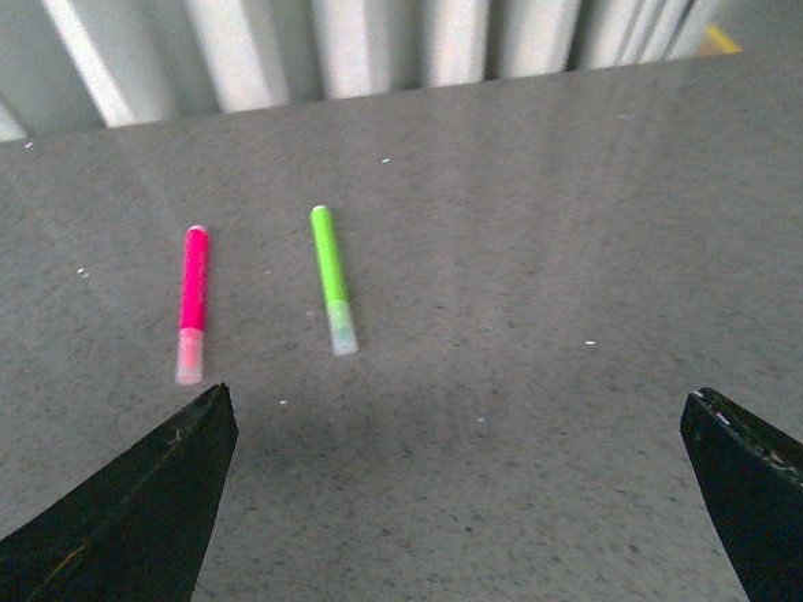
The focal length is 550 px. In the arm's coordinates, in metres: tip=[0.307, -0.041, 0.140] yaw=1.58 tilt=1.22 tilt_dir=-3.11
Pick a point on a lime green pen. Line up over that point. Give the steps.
Lime green pen: pixel (342, 334)
Where the gripper would land: below the picture
Error right in the picture ≈ -0.064 m
Error up in the picture ≈ 0.161 m
Picture right, in the arm's axes = (cos(yaw), sin(yaw)) = (cos(1.58), sin(1.58)) = (-0.009, 1.000)
Picture up, in the arm's axes = (-sin(yaw), cos(yaw)) = (-1.000, -0.009)
Move = error right × picture right + error up × picture up = -0.064 × (-0.009, 1.000) + 0.161 × (-1.000, -0.009) = (-0.160, -0.065) m
Target = tip + move = (0.307, -0.041) + (-0.160, -0.065) = (0.147, -0.106) m
Length of the move = √((-0.160)² + (-0.065)²) = 0.173 m
Lined up already (within 0.02 m)? 0.173 ≥ 0.02, so no
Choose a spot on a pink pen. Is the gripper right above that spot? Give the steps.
Pink pen: pixel (190, 355)
Where the gripper would land: below the picture
Error right in the picture ≈ -0.164 m
Error up in the picture ≈ 0.145 m
Picture right, in the arm's axes = (cos(yaw), sin(yaw)) = (cos(1.58), sin(1.58)) = (-0.009, 1.000)
Picture up, in the arm's axes = (-sin(yaw), cos(yaw)) = (-1.000, -0.009)
Move = error right × picture right + error up × picture up = -0.164 × (-0.009, 1.000) + 0.145 × (-1.000, -0.009) = (-0.144, -0.165) m
Target = tip + move = (0.307, -0.041) + (-0.144, -0.165) = (0.163, -0.206) m
Length of the move = √((-0.144)² + (-0.165)²) = 0.219 m
Lined up (within 0.02 m)? 0.219 ≥ 0.02, so no
